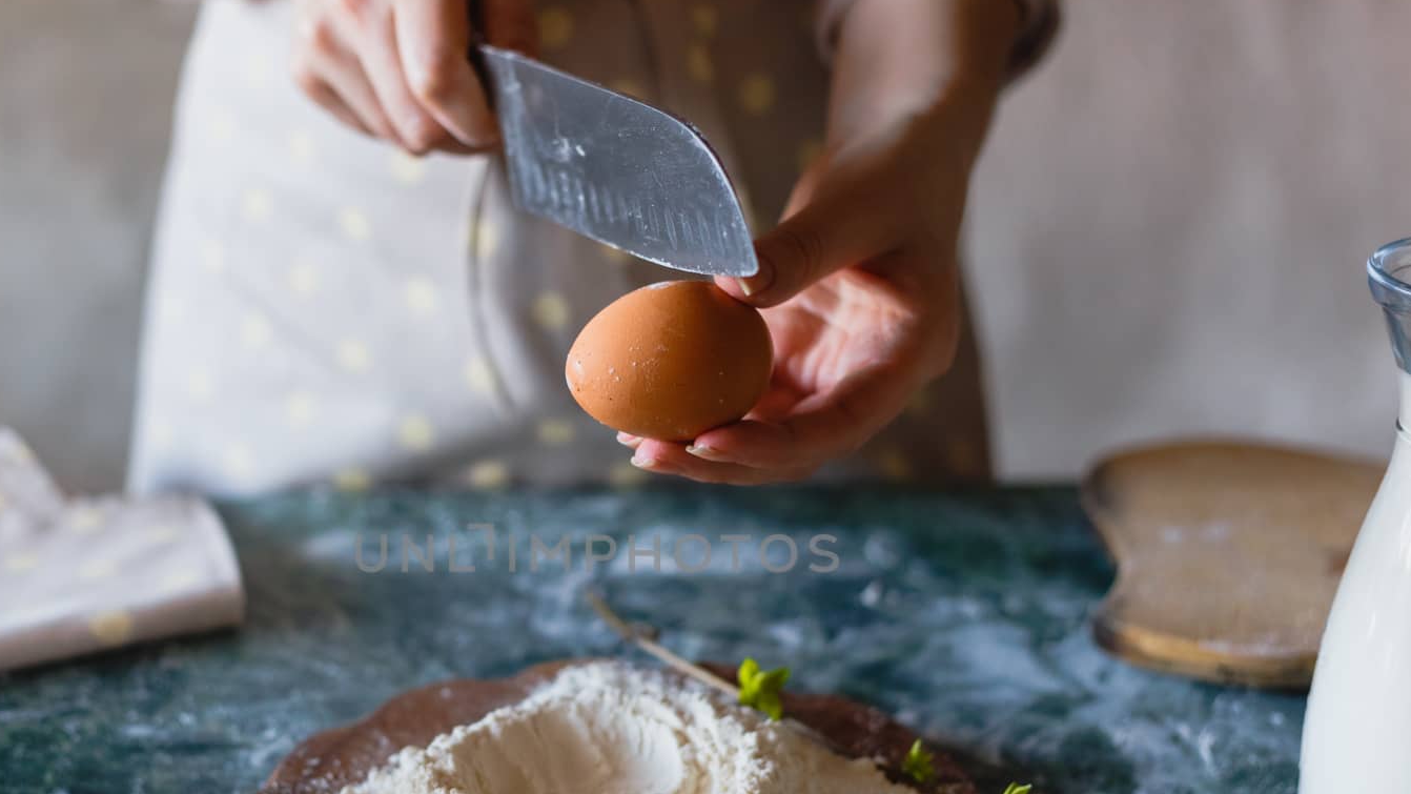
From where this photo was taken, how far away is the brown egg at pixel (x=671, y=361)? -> About 22.6 in from the camera.
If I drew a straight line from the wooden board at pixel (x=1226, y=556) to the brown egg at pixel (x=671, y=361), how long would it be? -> Somewhere around 10.1 in.
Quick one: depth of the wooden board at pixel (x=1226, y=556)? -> It's roughly 28.8 in from the lens.
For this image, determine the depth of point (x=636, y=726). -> 24.2 in, roughly.
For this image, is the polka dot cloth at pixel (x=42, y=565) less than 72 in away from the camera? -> yes
